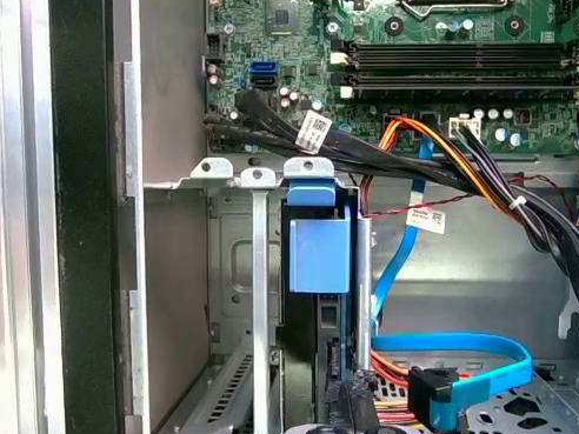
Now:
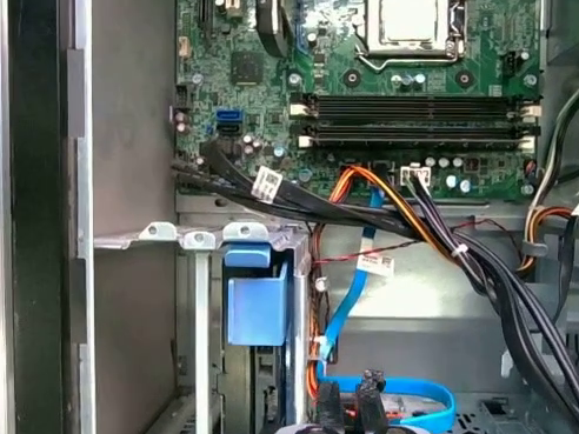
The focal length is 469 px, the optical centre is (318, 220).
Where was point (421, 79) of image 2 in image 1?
[469, 25]
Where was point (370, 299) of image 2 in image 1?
[412, 262]
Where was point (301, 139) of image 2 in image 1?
[343, 89]
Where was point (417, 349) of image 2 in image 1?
[460, 314]
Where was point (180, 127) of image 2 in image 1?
[212, 80]
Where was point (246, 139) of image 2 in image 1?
[283, 91]
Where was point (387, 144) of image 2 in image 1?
[435, 93]
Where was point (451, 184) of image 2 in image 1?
[500, 137]
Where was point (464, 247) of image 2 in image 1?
[522, 199]
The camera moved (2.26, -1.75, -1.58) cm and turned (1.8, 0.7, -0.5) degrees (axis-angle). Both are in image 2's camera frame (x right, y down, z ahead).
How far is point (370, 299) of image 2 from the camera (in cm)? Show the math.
Same point in image 1: (412, 262)
Lens distortion: small
With the camera's turn undone = (412, 262) rotated by (-1.8, -0.7, 0.5) degrees = (406, 278)
Shift in x = 406 - 370 = 36 px
Pixels from centre = 406 - 318 = 88 px
Depth = (focal length * move right - pixels from centre * move ahead) / shift = (469 * 2.26 - 88 * (-1.58)) / 36 = (1059.94 - (-139.04)) / 36 = 1198.98 / 36 = 33.3 cm
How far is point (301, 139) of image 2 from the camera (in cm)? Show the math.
Same point in image 1: (343, 89)
Lens distortion: small
With the camera's turn undone = (343, 89) rotated by (-1.8, -0.7, 0.5) degrees = (338, 105)
Shift in x = 338 - 301 = 37 px
Pixels from centre = 338 - 318 = 20 px
Depth = (focal length * move right - pixels from centre * move ahead) / shift = (469 * 2.26 - 20 * (-1.58)) / 37 = (1059.94 - (-31.6)) / 37 = 1091.54 / 37 = 29.5 cm
